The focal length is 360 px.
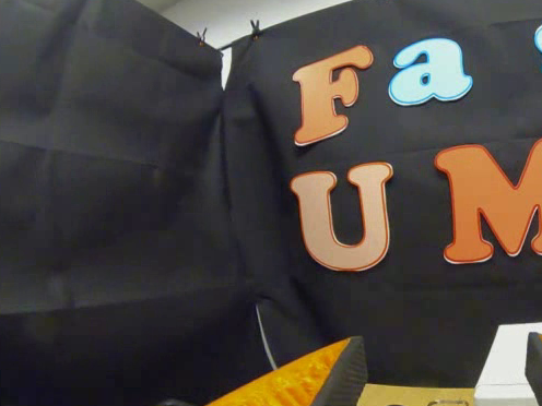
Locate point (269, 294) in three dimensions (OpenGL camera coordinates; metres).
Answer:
(-0.022, -0.323, -1.101)

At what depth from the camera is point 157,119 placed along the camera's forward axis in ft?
3.32

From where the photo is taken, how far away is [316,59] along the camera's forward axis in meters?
1.08

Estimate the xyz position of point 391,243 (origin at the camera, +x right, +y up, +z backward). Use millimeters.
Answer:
(303, -121, -847)

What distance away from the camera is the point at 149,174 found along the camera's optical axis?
948mm

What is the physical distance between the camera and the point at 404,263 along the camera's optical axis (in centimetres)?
82.1

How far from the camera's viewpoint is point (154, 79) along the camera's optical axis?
3.376 ft

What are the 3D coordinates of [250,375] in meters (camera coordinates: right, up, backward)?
(-0.126, -0.605, -1.009)

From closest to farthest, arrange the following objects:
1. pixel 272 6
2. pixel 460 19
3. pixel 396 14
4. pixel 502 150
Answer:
pixel 502 150
pixel 460 19
pixel 396 14
pixel 272 6

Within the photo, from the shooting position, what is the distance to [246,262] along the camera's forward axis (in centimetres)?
112.0

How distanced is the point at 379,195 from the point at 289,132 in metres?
0.38

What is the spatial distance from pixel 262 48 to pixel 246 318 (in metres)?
1.08

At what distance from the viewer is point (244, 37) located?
1363 millimetres

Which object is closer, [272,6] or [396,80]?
[396,80]

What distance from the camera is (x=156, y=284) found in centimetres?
86.5

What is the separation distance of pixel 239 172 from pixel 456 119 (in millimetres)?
702

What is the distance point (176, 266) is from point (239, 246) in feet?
0.86

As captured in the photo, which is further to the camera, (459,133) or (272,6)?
(272,6)

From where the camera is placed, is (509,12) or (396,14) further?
(396,14)

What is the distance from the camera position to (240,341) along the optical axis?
1.02 meters

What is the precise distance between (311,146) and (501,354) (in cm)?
80.8

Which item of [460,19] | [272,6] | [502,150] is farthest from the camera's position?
[272,6]

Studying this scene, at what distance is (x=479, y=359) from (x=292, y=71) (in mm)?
1151
